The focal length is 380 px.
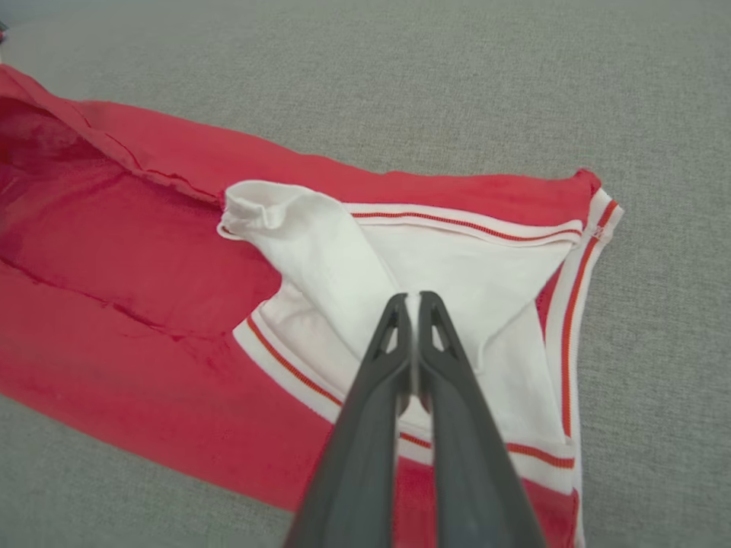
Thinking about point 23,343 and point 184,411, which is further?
point 23,343

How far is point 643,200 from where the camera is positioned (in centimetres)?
18.2

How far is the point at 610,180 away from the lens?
19.1 centimetres

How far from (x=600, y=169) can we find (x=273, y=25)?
29.2 centimetres

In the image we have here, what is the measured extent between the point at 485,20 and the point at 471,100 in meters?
0.097

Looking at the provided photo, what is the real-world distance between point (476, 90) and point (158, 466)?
280 mm

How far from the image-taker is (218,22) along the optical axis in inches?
13.67

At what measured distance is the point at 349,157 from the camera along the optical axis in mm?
233

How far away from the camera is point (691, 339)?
15.2cm

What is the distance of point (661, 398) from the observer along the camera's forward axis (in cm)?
14.7

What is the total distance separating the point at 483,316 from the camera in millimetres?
149

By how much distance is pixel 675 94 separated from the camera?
0.207m

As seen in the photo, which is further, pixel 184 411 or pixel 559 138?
pixel 559 138

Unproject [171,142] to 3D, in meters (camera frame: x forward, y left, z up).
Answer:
(0.223, 0.111, 0.076)

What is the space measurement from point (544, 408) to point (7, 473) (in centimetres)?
28.7

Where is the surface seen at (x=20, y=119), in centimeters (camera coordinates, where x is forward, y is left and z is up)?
(24.6, 21.8, 9.8)

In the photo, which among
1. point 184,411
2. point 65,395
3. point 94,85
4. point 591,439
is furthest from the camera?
point 94,85

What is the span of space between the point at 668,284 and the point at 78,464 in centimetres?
31.2

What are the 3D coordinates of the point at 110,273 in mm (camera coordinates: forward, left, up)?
(238, 154, 0)

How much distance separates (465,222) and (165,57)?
12.43 inches

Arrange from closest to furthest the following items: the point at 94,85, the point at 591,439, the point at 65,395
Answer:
the point at 591,439 → the point at 65,395 → the point at 94,85

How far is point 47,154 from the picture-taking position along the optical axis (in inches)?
10.70

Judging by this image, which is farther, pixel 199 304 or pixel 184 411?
pixel 199 304
